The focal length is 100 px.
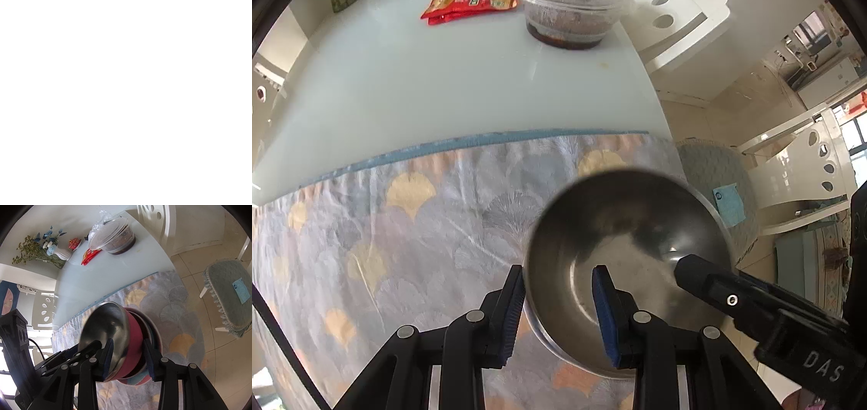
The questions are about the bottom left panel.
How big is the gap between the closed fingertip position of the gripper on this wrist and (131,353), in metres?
0.031

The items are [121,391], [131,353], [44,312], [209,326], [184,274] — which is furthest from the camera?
[184,274]

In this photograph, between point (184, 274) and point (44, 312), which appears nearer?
point (44, 312)

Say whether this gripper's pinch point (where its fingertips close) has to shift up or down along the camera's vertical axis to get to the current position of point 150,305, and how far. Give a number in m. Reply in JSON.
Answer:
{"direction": "up", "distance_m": 0.058}

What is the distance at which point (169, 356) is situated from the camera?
0.167 m

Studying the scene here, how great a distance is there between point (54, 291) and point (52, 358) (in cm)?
69.8

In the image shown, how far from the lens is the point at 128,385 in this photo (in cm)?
13.0

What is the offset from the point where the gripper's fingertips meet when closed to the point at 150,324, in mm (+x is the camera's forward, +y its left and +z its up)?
(9, -33, 24)

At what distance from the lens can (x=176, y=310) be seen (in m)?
0.175

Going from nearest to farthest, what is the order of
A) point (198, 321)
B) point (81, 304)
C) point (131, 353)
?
point (131, 353)
point (198, 321)
point (81, 304)

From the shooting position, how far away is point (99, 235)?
241mm

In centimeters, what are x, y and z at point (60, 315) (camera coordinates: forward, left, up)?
(43.9, 35.7, 0.3)

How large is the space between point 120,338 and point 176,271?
192 mm

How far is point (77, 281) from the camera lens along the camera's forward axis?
1.279 feet

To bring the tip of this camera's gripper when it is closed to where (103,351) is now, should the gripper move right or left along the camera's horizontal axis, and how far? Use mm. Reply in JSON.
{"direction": "left", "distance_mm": 24}

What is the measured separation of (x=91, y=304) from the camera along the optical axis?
12.12 inches

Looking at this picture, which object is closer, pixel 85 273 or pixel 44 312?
pixel 85 273

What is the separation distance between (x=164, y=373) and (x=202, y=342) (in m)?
0.145

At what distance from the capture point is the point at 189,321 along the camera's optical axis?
0.161 meters

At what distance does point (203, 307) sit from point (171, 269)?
0.760 metres

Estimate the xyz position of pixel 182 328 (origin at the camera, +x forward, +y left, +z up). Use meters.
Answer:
(0.165, -0.108, -0.024)

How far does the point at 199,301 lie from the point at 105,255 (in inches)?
33.36

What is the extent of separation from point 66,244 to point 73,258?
176 mm

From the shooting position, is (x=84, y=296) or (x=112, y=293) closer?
(x=112, y=293)

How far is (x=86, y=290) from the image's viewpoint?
13.39 inches

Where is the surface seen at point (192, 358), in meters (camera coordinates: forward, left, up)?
(0.145, -0.129, -0.083)

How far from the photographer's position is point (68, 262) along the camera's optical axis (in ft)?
1.765
